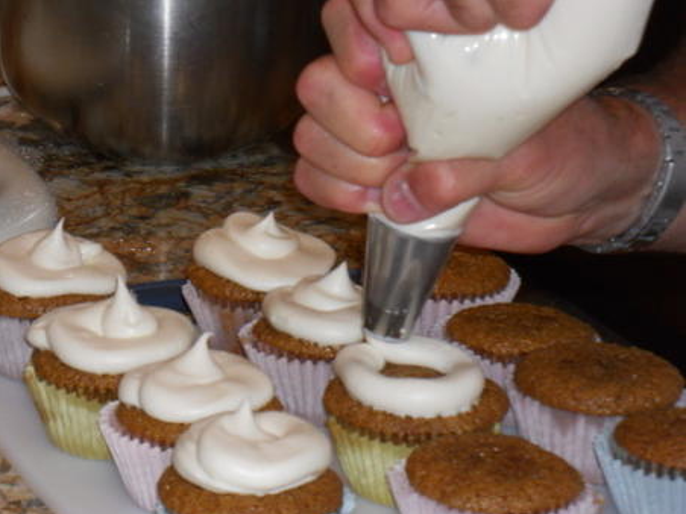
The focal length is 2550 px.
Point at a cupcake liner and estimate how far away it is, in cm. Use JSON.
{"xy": [134, 458], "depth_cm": 94.6}
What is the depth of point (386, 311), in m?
0.847
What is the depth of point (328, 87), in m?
0.872
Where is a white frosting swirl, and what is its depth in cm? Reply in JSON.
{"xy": [111, 334], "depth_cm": 99.5}
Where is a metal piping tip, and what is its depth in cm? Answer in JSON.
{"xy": [398, 278], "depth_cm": 82.7}
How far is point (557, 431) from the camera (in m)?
1.011
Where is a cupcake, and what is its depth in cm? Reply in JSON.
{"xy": [402, 405], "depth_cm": 97.4}
